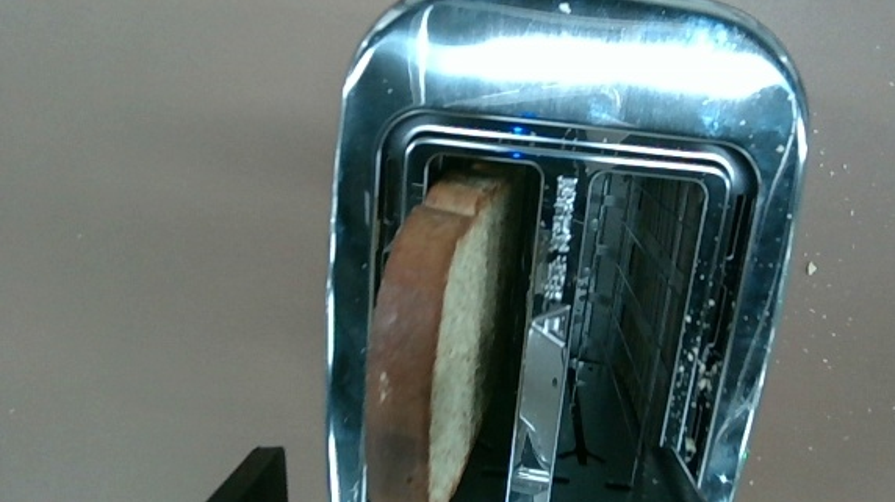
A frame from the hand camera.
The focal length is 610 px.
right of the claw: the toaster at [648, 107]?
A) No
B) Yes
B)
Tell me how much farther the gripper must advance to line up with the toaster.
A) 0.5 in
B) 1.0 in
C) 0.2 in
B)
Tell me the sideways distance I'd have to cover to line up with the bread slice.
Left 0.3 in.
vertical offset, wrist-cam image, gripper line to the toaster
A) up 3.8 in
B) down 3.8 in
A)
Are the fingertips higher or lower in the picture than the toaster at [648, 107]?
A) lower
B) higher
A)
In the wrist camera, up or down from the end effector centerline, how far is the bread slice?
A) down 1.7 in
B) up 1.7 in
B)
